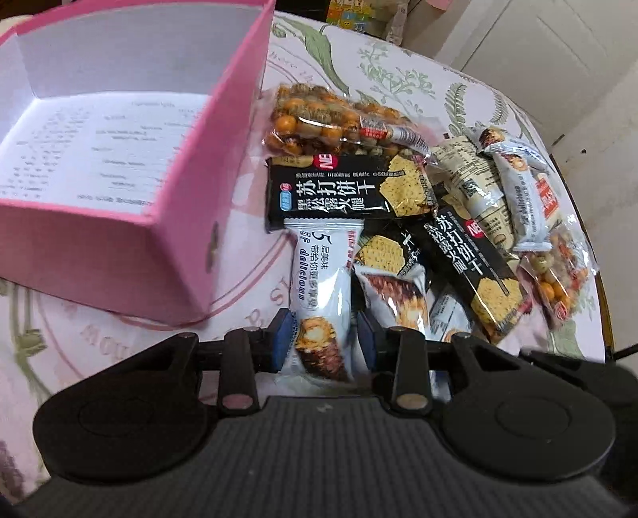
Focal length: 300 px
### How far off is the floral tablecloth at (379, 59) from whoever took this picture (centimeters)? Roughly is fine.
37 cm

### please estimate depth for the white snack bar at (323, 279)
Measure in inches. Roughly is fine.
6 in

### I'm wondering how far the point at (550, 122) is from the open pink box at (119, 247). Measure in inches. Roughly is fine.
74 in

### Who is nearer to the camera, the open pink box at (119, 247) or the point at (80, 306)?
the open pink box at (119, 247)

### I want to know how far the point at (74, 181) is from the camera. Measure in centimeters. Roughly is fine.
16 cm

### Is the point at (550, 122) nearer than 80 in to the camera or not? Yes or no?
yes

